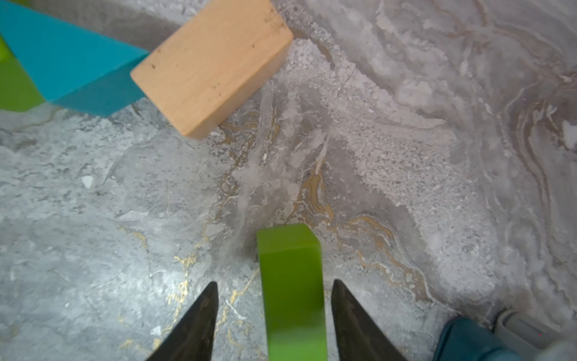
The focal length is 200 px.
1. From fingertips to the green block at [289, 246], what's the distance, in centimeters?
I'd put it at 2.3 cm.
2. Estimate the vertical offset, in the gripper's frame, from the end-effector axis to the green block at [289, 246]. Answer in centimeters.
Move 2.2 cm up.
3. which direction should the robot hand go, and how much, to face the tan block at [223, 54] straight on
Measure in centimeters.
Roughly 2.2 cm left and 9.3 cm up.
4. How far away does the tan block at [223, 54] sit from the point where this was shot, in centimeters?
I'd say 8.1 cm.
